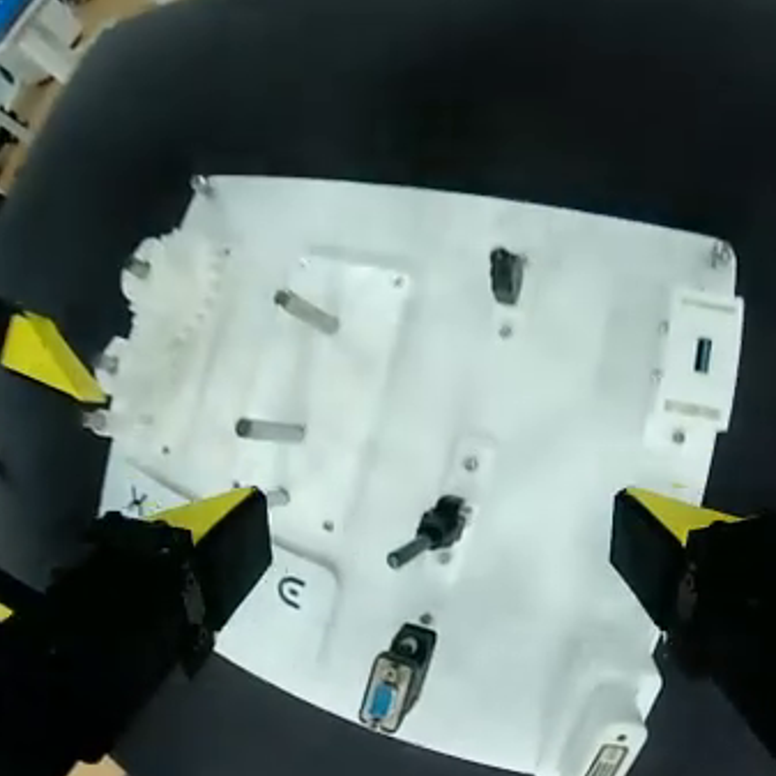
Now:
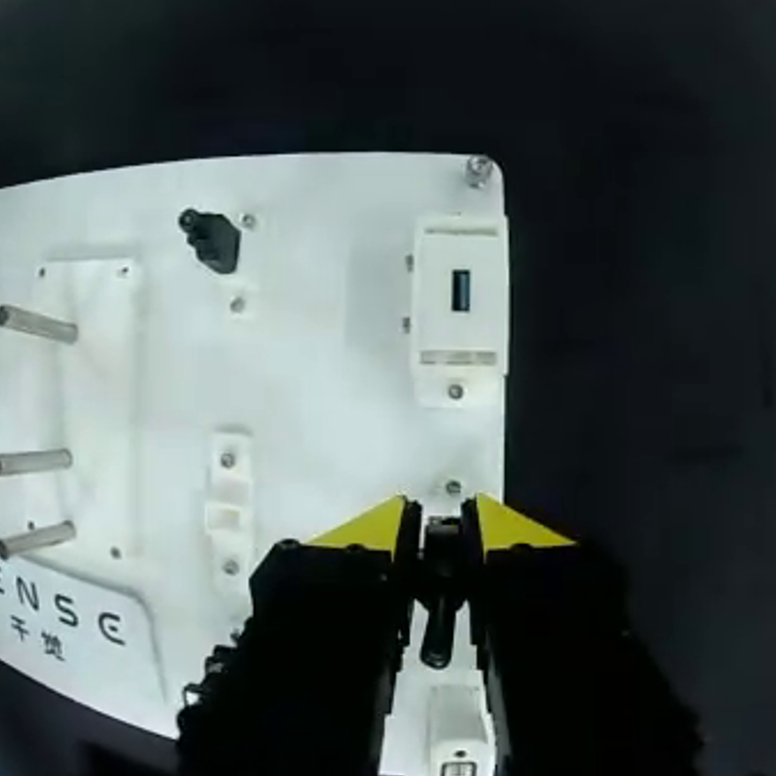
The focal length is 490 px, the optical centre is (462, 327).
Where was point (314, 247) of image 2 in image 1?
[578, 296]
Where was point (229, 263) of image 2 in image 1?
[513, 297]
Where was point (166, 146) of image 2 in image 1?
[436, 176]
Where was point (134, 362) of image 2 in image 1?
[392, 363]
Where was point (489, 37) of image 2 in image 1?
[726, 130]
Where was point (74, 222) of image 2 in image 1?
[338, 225]
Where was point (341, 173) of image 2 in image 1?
[606, 236]
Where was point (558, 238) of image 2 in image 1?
[770, 321]
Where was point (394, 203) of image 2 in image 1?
[649, 271]
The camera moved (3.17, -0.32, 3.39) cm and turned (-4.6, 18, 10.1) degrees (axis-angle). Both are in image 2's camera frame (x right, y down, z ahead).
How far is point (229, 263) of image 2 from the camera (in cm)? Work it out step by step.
In image 1: (513, 297)
Lens distortion: too large to triangulate
Estimated depth ≈ 13.9 cm
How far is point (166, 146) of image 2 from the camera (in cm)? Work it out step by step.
In image 1: (436, 176)
Lens distortion: too large to triangulate
Estimated depth ≈ 17.2 cm
